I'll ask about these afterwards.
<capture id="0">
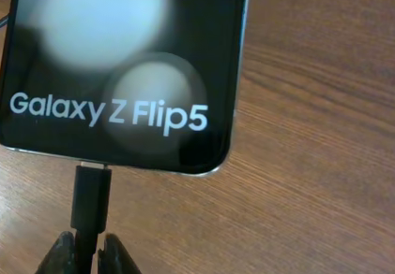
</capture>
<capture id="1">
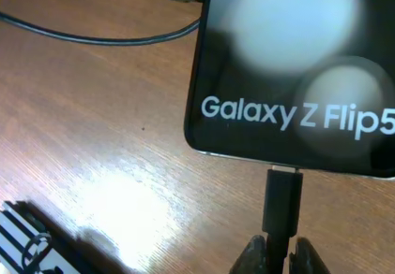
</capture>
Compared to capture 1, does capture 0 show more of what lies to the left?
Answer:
no
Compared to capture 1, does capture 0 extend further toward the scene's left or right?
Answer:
right
